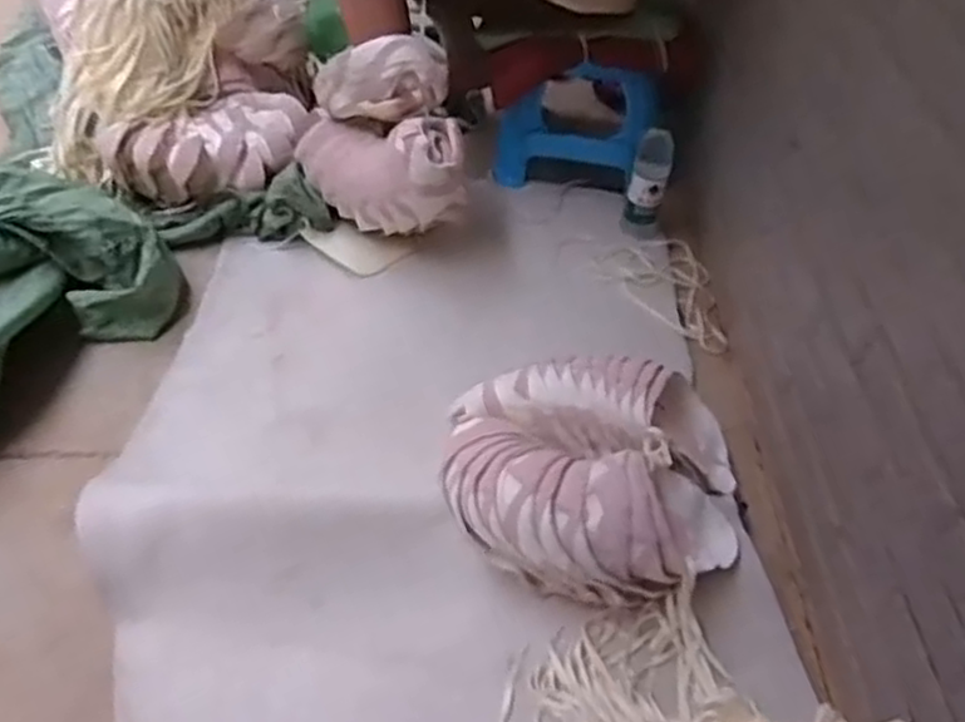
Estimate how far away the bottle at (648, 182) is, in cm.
146.5
